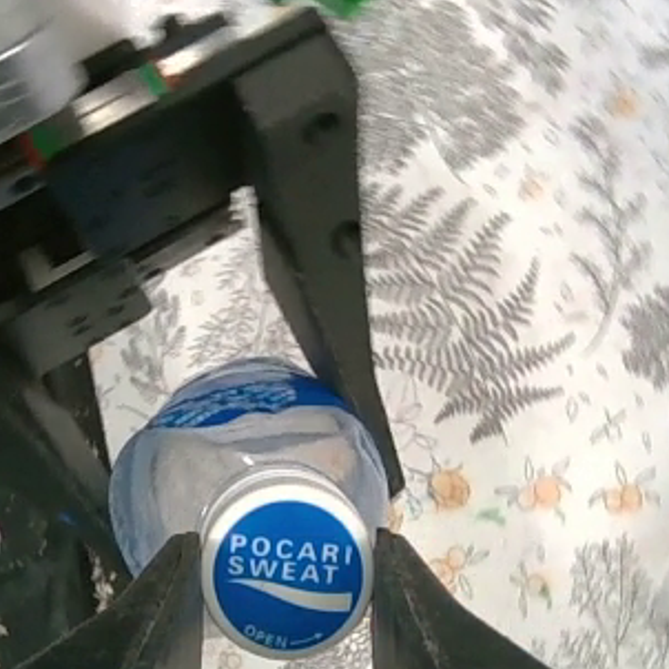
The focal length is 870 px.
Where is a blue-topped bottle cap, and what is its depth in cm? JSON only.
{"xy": [286, 543], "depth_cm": 14.0}
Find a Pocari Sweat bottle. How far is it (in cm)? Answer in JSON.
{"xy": [262, 437], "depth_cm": 19.1}
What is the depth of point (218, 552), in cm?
14.0
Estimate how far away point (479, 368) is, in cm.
41.6
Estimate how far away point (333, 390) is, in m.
0.219
